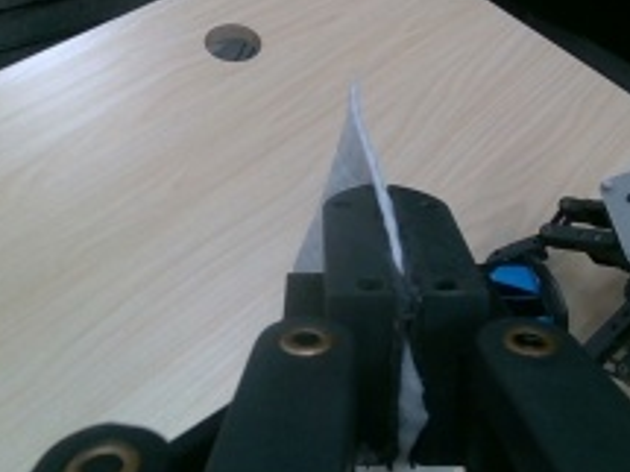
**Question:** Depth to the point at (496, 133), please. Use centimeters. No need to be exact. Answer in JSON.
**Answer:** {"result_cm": 53}

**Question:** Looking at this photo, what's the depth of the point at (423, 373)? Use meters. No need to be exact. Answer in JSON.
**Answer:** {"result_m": 0.08}

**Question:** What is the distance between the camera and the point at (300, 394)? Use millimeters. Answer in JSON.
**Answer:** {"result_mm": 65}

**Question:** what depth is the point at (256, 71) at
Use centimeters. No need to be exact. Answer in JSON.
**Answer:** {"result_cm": 53}

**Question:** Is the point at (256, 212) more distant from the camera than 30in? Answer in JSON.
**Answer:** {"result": false}

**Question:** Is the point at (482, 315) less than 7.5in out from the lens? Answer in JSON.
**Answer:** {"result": true}

